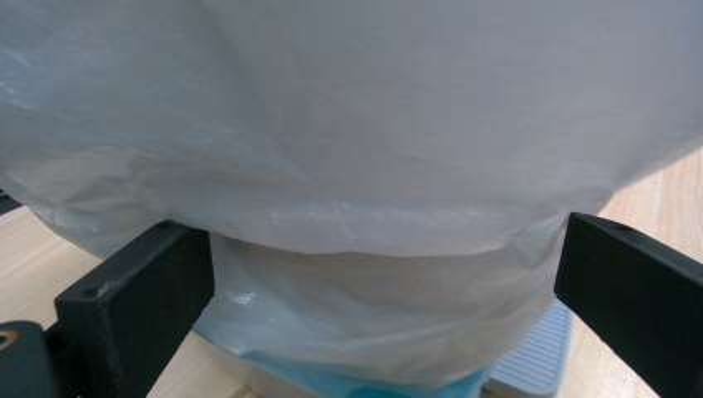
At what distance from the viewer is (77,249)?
305 mm

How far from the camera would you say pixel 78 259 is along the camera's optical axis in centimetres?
29.4

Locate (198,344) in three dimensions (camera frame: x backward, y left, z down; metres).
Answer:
(-0.217, 0.093, 0.088)

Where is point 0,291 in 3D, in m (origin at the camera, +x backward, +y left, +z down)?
(-0.273, 0.267, 0.070)

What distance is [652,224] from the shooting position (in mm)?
260

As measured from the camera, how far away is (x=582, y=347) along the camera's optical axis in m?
0.191

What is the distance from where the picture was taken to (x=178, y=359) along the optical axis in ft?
0.689

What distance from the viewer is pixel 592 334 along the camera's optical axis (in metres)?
0.196

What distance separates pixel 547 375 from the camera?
170 mm

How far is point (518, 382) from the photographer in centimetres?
16.6

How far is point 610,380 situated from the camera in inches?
6.93
